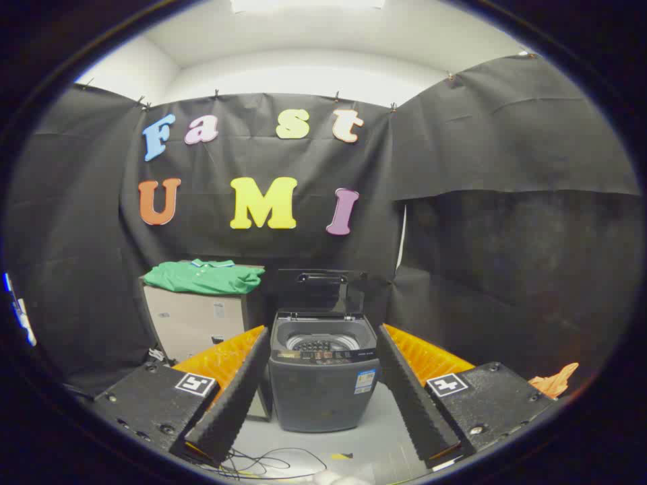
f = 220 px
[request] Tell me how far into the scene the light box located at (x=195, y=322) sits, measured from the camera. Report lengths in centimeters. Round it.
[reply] Roughly 53 centimeters from the viewpoint.
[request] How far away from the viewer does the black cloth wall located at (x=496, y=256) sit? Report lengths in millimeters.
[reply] Approximately 605 millimeters.
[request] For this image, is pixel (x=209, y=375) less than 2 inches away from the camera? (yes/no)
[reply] no
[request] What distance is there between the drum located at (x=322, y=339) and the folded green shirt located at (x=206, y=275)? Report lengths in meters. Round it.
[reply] approx 0.50 meters
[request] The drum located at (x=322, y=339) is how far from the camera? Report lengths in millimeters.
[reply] Roughly 756 millimeters.
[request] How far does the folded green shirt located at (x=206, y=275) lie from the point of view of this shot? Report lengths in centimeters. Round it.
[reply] 58 centimeters.
